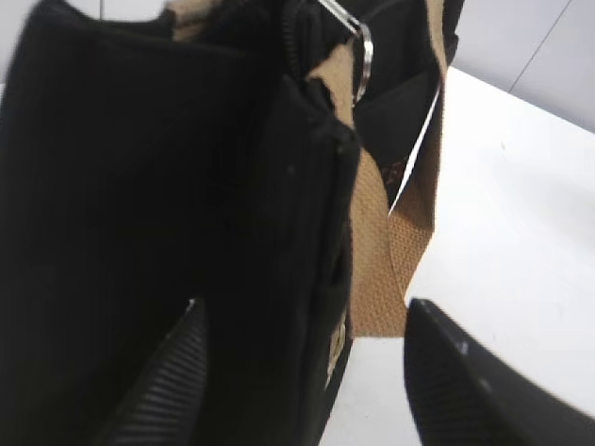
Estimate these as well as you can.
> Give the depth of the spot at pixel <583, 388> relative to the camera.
approx. 312 mm
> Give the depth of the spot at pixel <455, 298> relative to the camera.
approx. 339 mm
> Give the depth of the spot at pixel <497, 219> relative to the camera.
approx. 422 mm
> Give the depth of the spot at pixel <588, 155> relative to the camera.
approx. 567 mm
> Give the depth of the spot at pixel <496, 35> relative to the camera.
approx. 641 mm
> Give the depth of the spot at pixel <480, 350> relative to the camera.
approx. 91 mm
